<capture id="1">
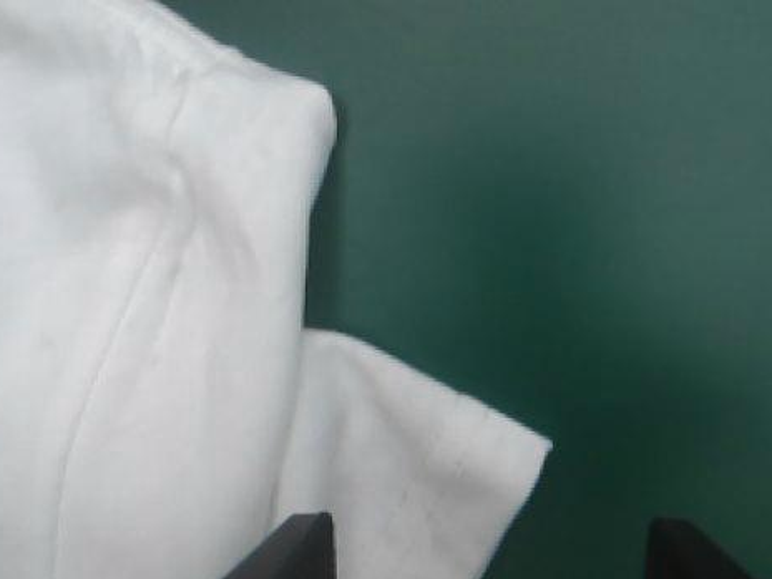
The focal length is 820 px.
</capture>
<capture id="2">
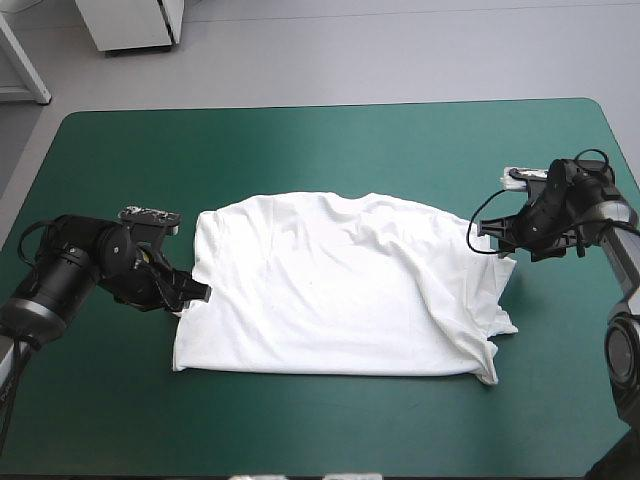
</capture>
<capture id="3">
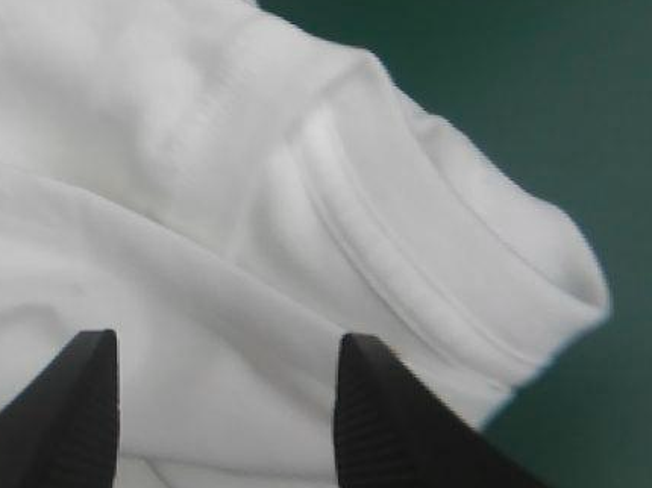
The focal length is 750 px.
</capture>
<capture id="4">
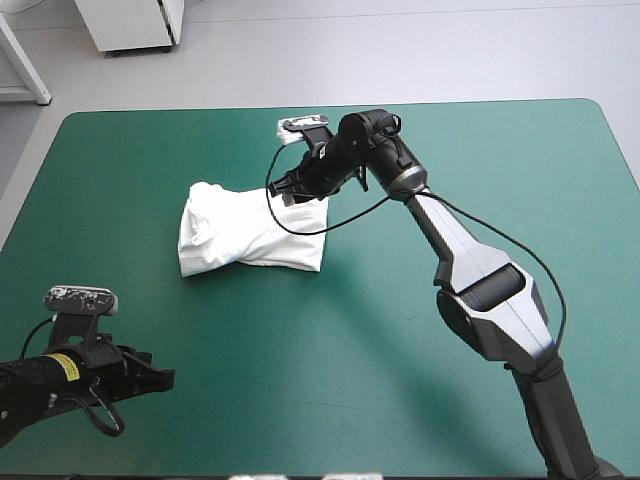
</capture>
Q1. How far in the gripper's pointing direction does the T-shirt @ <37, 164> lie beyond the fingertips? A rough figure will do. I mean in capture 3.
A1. roughly 4 in

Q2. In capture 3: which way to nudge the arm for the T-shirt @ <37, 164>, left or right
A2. left

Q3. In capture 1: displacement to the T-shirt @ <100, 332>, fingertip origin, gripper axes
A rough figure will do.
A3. left: 3 in, up: 1 in, forward: 2 in

